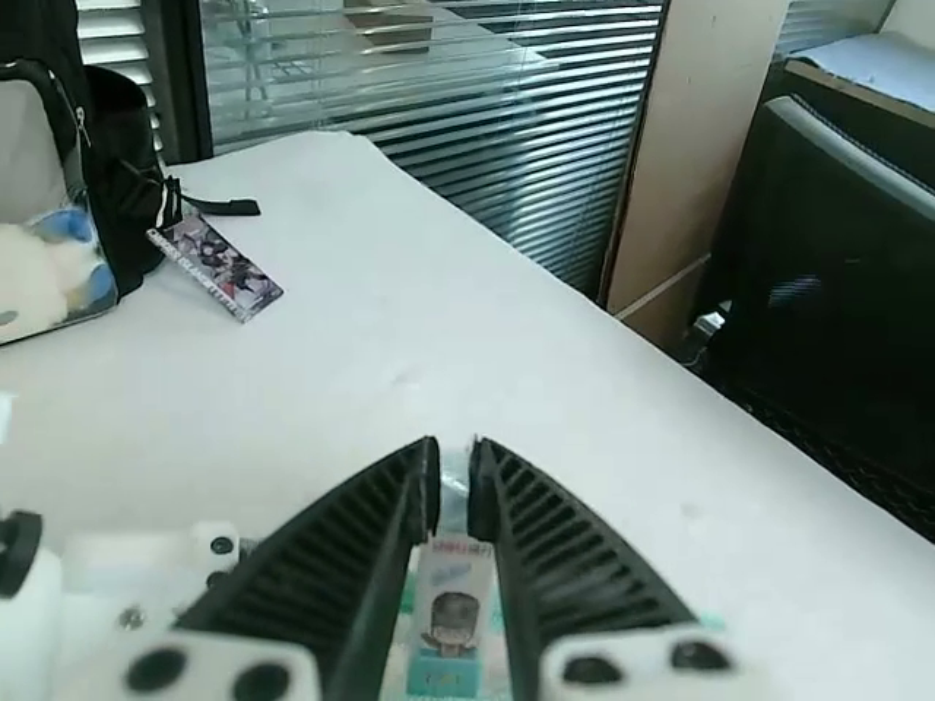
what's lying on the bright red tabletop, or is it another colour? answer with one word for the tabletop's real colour white
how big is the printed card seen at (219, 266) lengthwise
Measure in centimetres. around 9.4 centimetres
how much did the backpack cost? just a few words can't tell from a photo
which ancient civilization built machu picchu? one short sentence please machu picchu was built by the inca.
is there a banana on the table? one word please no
